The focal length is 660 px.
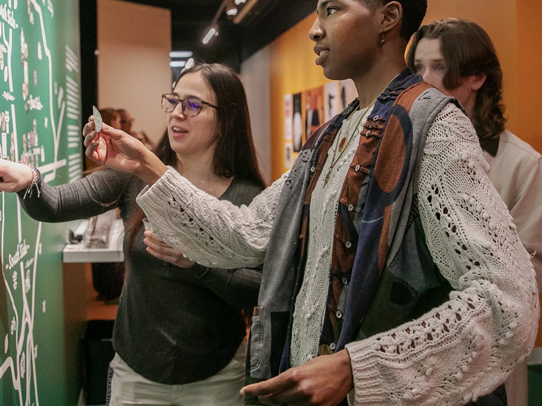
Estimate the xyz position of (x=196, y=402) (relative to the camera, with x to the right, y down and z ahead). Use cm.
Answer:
(-21, 56, 186)

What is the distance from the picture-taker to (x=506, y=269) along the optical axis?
937mm

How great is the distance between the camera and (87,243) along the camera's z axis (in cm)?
297

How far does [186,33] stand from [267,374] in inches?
34.9

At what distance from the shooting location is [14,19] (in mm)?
1874

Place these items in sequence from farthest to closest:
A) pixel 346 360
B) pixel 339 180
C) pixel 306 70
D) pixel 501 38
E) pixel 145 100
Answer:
pixel 501 38
pixel 306 70
pixel 145 100
pixel 339 180
pixel 346 360

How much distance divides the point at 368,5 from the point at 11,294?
4.00ft

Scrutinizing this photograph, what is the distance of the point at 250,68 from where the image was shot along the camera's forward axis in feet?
5.89

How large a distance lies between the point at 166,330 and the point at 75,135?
1.59 m

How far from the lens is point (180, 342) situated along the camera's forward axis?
1.82 meters

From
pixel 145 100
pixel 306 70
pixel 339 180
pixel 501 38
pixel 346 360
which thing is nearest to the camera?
pixel 346 360

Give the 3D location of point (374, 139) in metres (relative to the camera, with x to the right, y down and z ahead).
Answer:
(0.16, -0.10, 1.06)

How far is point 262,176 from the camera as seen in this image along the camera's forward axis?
6.19 ft

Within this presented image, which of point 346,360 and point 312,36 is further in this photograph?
point 312,36

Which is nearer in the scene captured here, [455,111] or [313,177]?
[455,111]

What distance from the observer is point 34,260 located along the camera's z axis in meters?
2.21

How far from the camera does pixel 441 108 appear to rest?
3.34 ft

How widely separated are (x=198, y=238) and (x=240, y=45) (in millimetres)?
595

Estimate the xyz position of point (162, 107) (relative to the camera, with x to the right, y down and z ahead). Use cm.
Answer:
(-27, -23, 163)

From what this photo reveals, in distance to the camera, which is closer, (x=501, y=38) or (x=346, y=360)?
(x=346, y=360)

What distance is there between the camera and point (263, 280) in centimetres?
131

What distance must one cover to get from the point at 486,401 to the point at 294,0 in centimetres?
125

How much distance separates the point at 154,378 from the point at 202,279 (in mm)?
335
